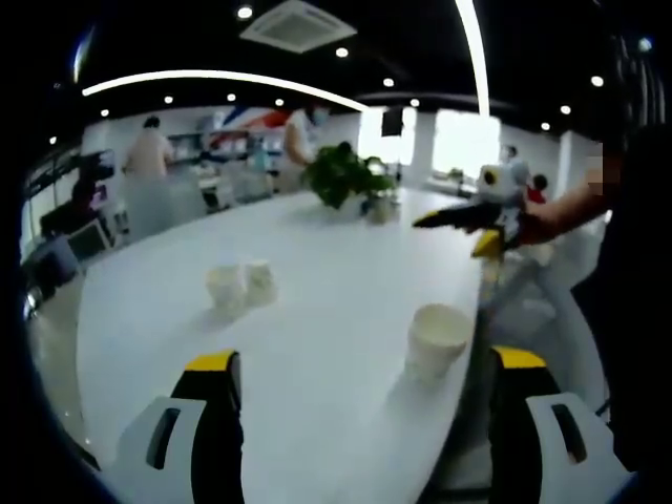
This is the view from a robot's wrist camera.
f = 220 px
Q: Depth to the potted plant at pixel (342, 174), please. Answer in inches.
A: I'd say 30.6 inches.
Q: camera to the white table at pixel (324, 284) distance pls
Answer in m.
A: 0.484 meters.
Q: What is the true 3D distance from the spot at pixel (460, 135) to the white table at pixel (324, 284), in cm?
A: Roughly 528.6 centimeters.
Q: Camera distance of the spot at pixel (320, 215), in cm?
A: 97.7 centimeters or so.
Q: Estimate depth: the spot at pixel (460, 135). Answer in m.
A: About 4.213 meters from the camera.
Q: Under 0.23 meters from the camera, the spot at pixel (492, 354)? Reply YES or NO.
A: YES
